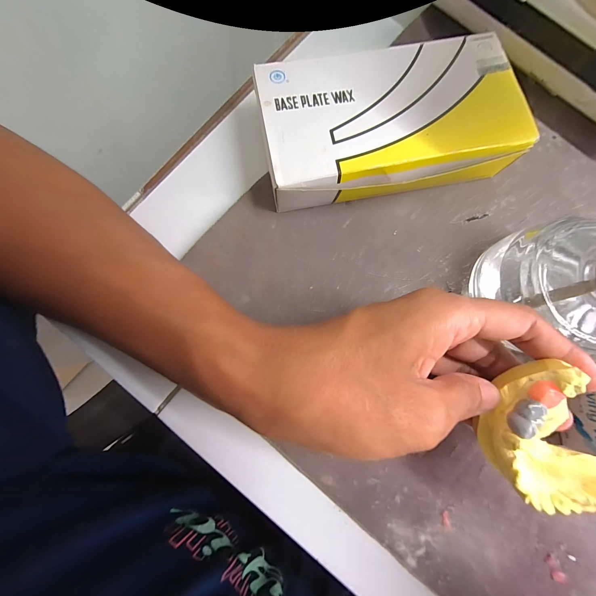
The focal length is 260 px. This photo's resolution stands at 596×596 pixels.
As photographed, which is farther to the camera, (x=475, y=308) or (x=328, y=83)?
(x=328, y=83)

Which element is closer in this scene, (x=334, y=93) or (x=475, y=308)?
(x=475, y=308)

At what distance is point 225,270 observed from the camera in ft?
0.539

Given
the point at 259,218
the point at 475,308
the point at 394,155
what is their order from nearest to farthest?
the point at 475,308
the point at 394,155
the point at 259,218

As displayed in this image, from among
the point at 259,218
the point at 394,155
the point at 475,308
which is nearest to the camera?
the point at 475,308

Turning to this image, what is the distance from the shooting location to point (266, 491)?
0.161 meters

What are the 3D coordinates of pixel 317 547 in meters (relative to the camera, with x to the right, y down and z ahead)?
(0.012, 0.147, 0.155)

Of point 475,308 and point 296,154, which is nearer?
point 475,308

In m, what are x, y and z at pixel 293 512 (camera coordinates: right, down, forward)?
(-0.003, 0.130, 0.160)

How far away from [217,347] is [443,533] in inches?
6.83

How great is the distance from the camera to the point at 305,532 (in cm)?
15.7

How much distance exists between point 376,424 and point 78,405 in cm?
39.9

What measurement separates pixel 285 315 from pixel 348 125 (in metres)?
0.115

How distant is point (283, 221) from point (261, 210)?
1.6 centimetres

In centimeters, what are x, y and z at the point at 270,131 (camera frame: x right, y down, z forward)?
(-1.5, -9.2, 14.5)

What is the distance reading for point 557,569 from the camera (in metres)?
0.151

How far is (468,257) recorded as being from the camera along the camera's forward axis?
0.569 ft

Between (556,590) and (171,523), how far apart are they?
0.234 meters

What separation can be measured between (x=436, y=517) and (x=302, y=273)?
0.538ft

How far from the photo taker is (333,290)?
16.7 cm

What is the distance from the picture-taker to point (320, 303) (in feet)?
0.546

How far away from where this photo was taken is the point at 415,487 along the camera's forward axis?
0.507ft

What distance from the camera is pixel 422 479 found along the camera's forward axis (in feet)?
0.510
